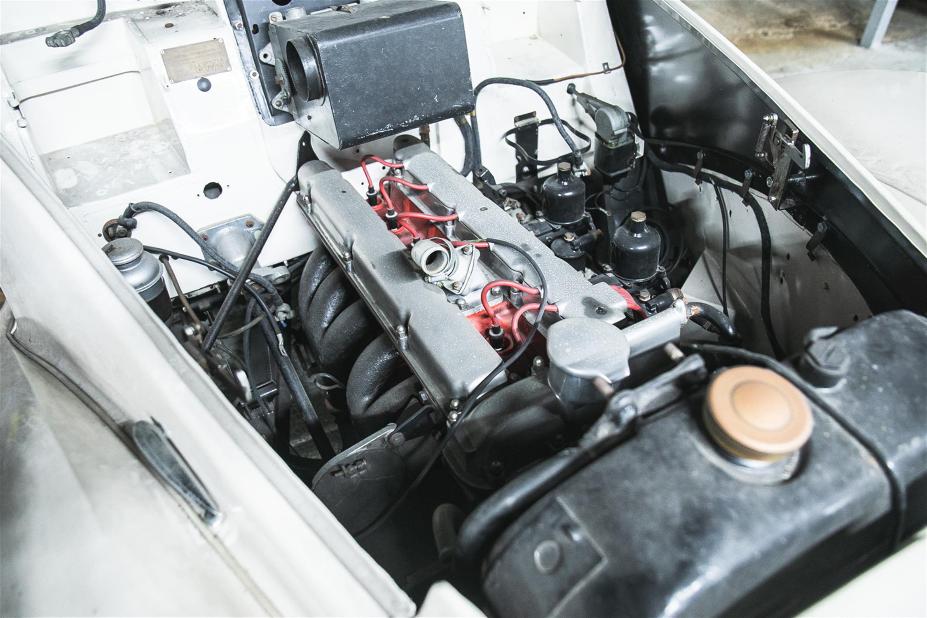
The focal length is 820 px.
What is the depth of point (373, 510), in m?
1.281
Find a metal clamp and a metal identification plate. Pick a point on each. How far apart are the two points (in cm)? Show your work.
Metal clamp: pixel (780, 154), depth ~ 144.1 cm
Metal identification plate: pixel (195, 60), depth ~ 157.5 cm
Gap in the image plane ~ 108.8 cm
Depth gap = 157.5 - 144.1 = 13.4 cm
Straight-line distance = sqrt(gap in the image plane**2 + depth gap**2) = sqrt(108.8**2 + 13.4**2) = 109.6 cm
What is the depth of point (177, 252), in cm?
165.5
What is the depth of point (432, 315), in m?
1.287
